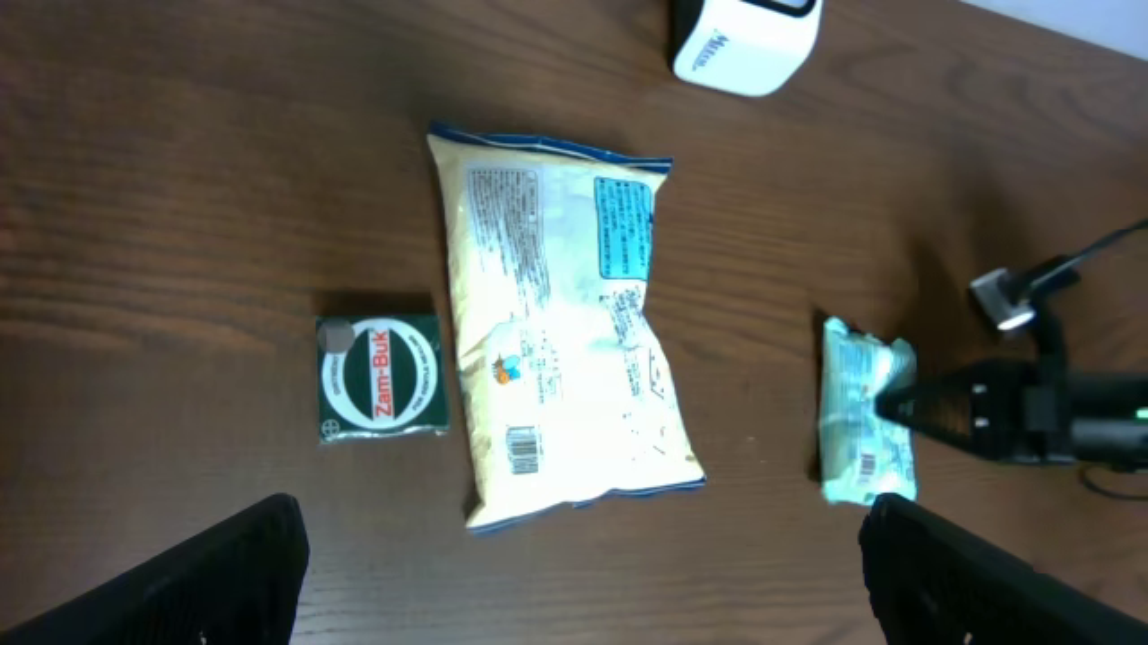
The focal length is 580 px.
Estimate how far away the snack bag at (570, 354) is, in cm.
31.2
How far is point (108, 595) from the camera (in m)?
0.06
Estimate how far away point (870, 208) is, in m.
0.46
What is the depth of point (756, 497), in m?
0.39
